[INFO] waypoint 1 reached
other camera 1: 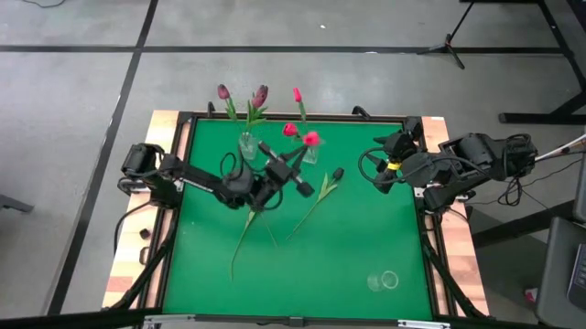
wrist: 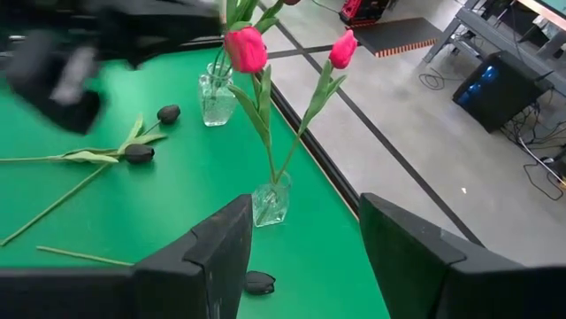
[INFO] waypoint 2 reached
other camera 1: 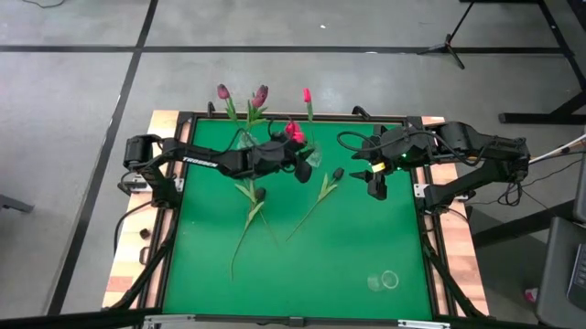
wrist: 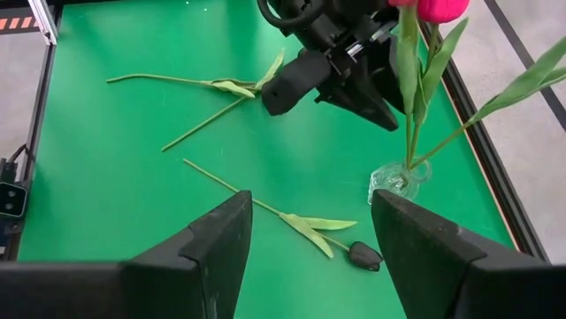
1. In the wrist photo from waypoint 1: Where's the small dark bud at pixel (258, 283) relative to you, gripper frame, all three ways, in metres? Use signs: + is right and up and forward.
(-0.046, -0.267, +0.237)
